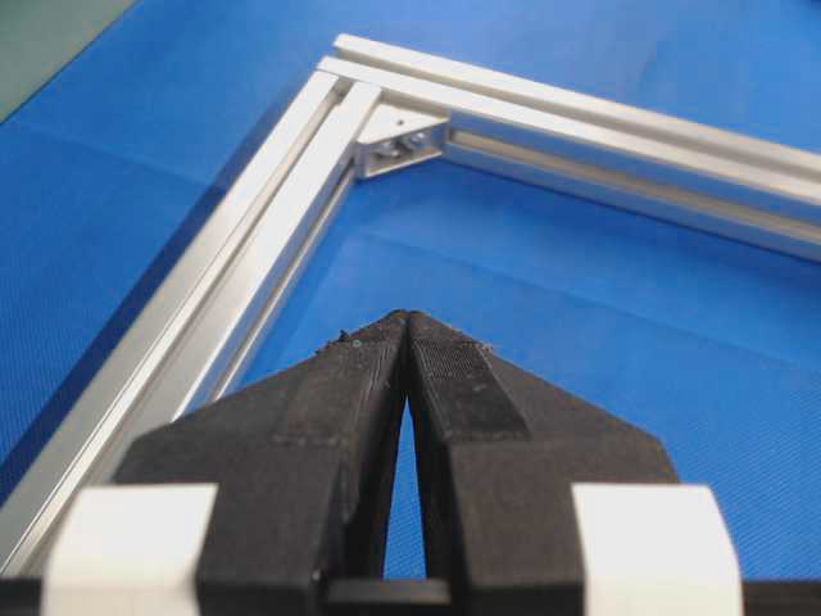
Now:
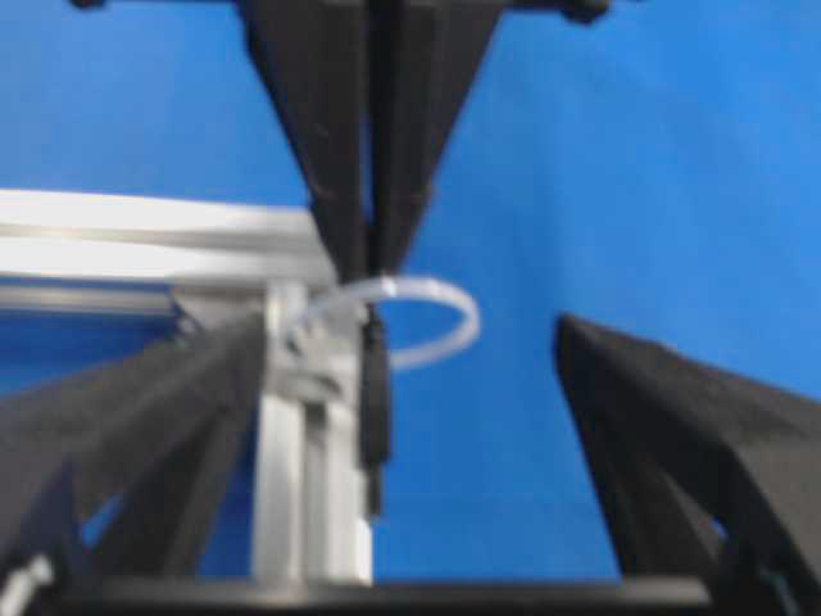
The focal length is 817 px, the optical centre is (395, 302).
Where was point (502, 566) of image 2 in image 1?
out of view
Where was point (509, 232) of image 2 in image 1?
out of view
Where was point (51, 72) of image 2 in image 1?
[719, 72]
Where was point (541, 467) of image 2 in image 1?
out of view
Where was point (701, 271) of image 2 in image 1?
out of view
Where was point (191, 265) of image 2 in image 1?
out of view
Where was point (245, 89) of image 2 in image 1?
out of view
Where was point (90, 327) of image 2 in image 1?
[776, 253]
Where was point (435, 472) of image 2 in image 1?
out of view
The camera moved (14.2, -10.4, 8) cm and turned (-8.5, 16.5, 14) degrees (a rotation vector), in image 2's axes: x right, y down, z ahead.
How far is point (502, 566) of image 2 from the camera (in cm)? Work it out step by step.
Match in image 1: out of view, so can't triangulate
Depth by eye: about 24.6 cm
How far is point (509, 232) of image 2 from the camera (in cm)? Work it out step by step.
Match in image 1: out of view, so can't triangulate
Depth by eye: about 31.7 cm
